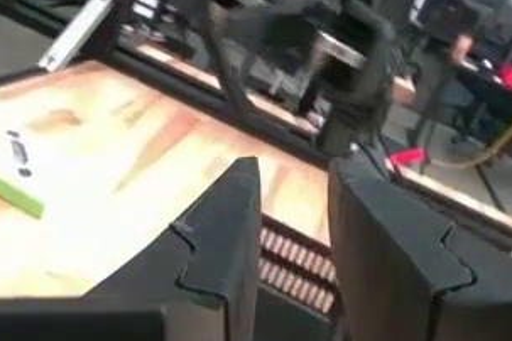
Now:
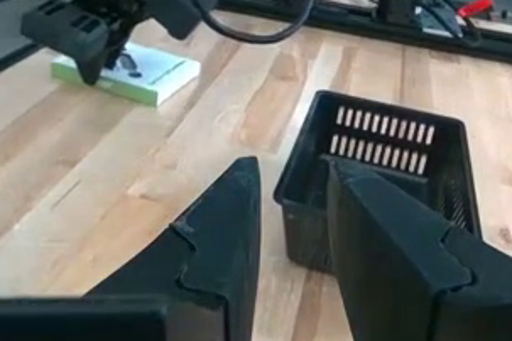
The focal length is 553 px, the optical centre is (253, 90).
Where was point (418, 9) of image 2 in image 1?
[354, 145]
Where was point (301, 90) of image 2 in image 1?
hidden
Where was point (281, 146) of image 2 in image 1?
hidden
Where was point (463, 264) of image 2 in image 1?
on the gripper
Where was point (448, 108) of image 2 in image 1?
hidden
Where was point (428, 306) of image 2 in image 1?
on the gripper
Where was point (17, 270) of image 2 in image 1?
out of view
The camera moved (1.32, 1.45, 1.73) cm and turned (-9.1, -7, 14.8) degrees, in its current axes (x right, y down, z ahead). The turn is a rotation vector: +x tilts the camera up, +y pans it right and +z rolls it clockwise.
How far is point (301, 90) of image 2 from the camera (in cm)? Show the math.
Match in image 1: hidden, so can't triangulate
Depth ≈ 55.7 cm
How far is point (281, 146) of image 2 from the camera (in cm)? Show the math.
Match in image 1: hidden, so can't triangulate
Depth ≈ 45.4 cm
